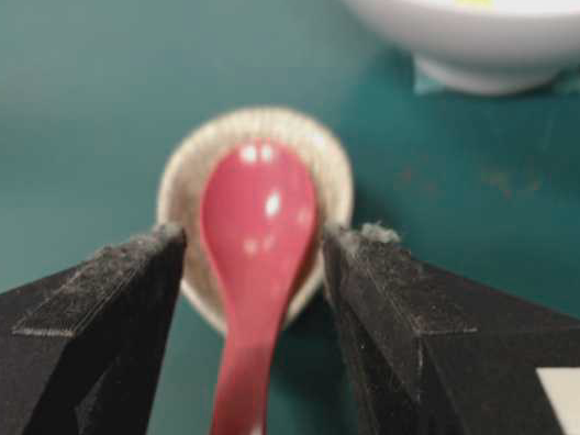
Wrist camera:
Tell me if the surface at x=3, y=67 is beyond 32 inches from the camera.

no

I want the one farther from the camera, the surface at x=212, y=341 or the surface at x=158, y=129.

The surface at x=158, y=129 is farther.

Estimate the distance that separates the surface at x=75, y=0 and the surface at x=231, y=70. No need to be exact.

About 4 inches.

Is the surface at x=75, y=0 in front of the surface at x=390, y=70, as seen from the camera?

no

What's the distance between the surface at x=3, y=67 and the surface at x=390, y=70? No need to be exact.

Best guess: 7 inches.

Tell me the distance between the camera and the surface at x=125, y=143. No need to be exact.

Its depth is about 11 inches.

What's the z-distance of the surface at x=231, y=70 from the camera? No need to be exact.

About 12 inches.

